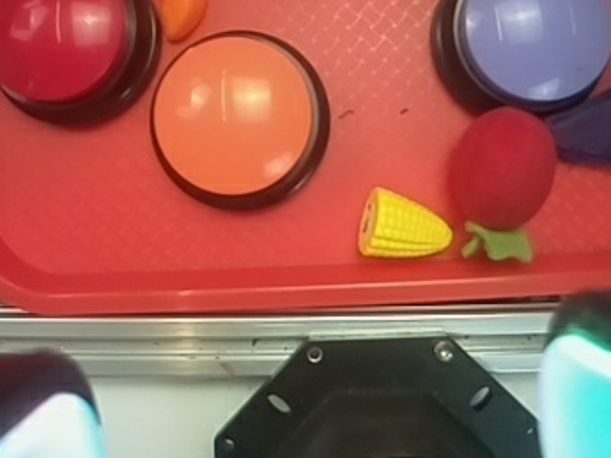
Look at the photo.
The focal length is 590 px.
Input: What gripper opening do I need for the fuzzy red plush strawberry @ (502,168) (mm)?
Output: 43 mm.
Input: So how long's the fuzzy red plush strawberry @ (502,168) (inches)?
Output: 2.6 in.
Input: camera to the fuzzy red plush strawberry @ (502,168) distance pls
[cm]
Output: 25.2 cm.
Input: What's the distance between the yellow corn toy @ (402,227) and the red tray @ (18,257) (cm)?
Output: 19.2 cm.
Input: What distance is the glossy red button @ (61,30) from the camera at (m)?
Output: 0.258 m.
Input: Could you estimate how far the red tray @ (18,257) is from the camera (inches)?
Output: 11.4 in.
